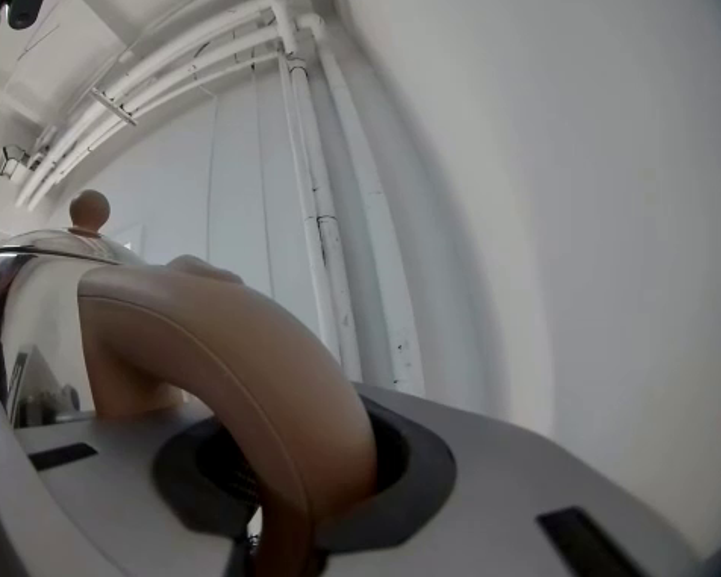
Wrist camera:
The scene depth at the spot at pixel (230, 267) is 83.4 centimetres.
Taking depth into account, the spot at pixel (506, 264) and the spot at pixel (443, 118) are 47.7 centimetres apart.
The Euclidean distance from the spot at pixel (408, 371) to the spot at pixel (368, 220) measures 48.8 centimetres.
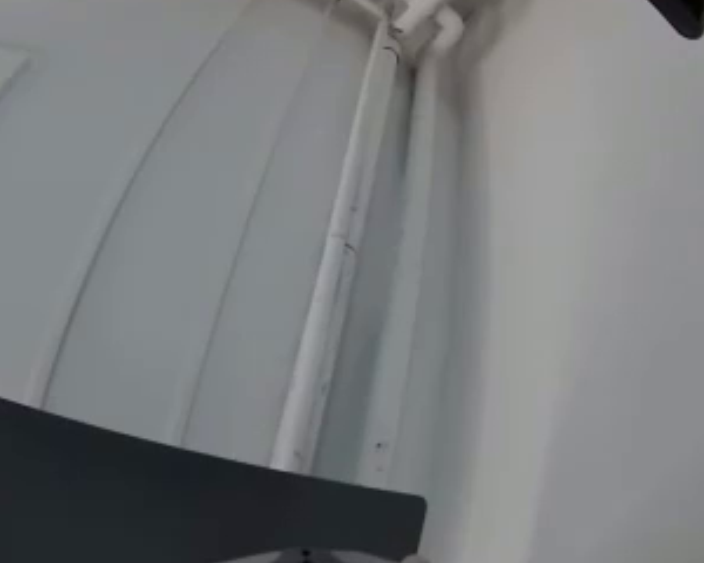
The scene depth at the spot at pixel (313, 193) is 101.3 centimetres.
Taking depth into account, the spot at pixel (45, 444) and the spot at pixel (313, 193) are 86.7 centimetres apart.
The Euclidean distance from the spot at pixel (524, 261) to the spot at pixel (50, 364) measures 119.1 centimetres.
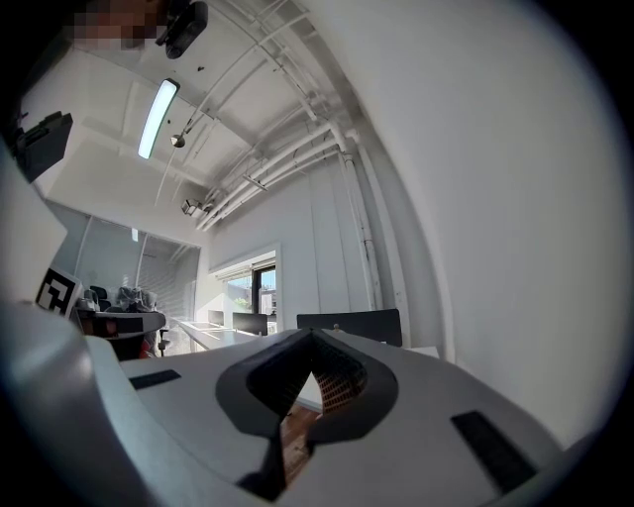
The scene depth at the spot at pixel (260, 168) is 175.3 centimetres.
Taking depth into account, the spot at pixel (443, 303) and the spot at pixel (369, 284) are 53.2 centimetres apart.
The Euclidean distance from the spot at pixel (399, 200) to the spot at pixel (199, 277) measures 364.8 centimetres.
